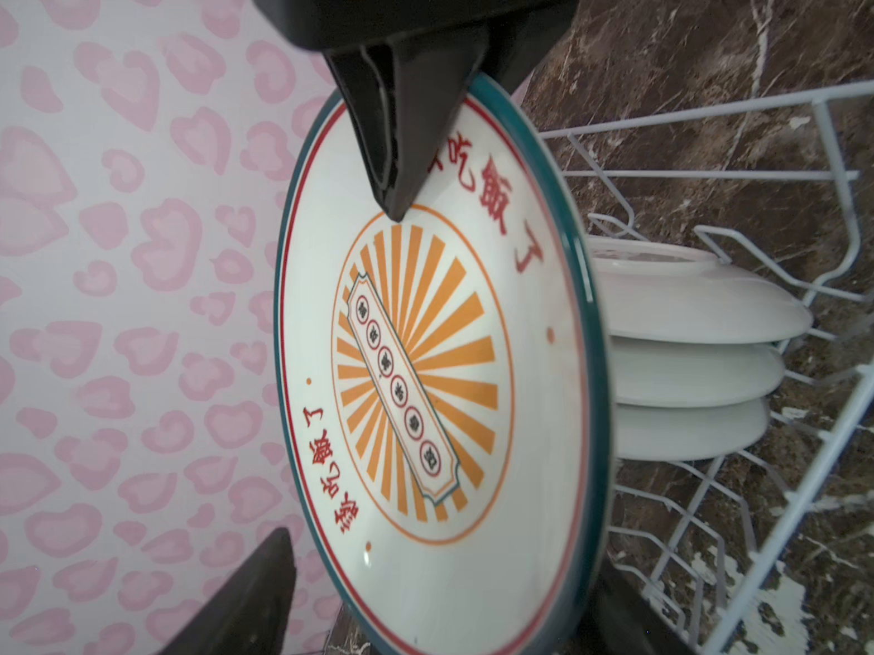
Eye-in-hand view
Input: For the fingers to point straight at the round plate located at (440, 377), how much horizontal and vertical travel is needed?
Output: right 0.7cm, then up 1.6cm
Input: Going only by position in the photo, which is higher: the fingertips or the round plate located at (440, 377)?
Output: the round plate located at (440, 377)
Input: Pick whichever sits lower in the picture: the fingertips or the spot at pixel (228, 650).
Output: the spot at pixel (228, 650)
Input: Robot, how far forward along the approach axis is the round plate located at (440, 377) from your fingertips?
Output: 5.0cm
